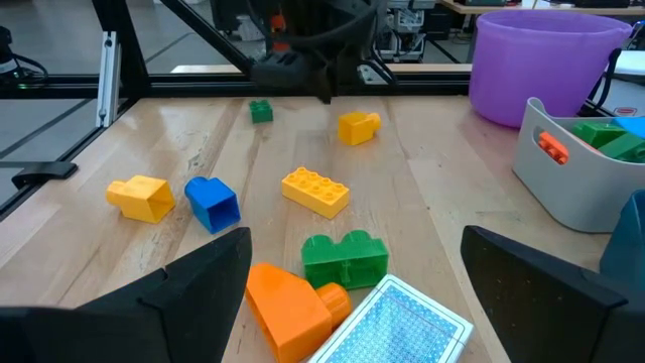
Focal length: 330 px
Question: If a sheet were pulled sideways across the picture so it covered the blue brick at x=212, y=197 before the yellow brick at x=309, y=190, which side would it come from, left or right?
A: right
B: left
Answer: B: left

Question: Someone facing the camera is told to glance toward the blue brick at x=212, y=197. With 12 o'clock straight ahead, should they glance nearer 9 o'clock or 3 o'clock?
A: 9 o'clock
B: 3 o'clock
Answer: B: 3 o'clock

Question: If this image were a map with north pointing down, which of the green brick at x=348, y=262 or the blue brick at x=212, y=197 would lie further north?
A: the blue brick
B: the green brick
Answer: B: the green brick

